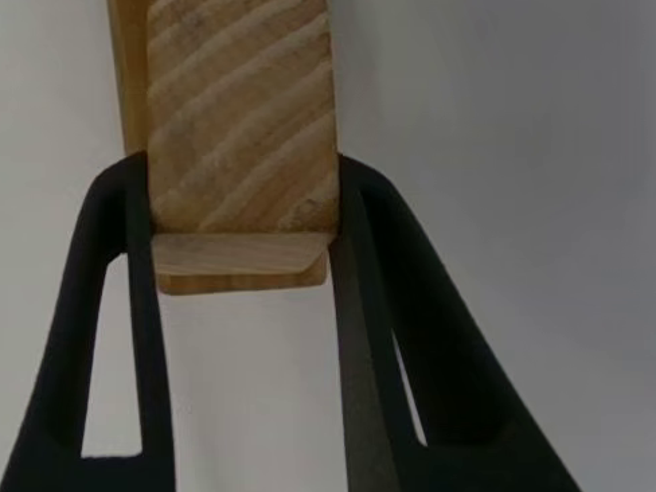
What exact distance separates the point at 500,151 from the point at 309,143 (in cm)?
8.3

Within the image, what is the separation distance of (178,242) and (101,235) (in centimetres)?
1.0

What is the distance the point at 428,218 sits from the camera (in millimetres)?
193

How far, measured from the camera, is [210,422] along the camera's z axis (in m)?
0.221

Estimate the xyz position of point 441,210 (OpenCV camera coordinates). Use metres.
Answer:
(0.023, -0.008, 0.192)

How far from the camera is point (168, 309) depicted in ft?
0.668

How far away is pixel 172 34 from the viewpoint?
4.31 inches

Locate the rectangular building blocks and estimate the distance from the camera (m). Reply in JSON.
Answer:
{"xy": [131, 35], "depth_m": 0.119}

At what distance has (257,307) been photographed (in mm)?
204

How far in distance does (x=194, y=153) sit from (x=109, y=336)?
0.109m

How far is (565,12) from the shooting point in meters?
0.173

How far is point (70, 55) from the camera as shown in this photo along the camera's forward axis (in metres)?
0.172

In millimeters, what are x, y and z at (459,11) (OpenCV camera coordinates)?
(24, -45, 172)

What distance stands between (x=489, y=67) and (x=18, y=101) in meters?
0.097

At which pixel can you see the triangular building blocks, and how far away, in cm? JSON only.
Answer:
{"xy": [242, 117], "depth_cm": 11.1}

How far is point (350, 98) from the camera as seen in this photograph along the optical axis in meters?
0.179
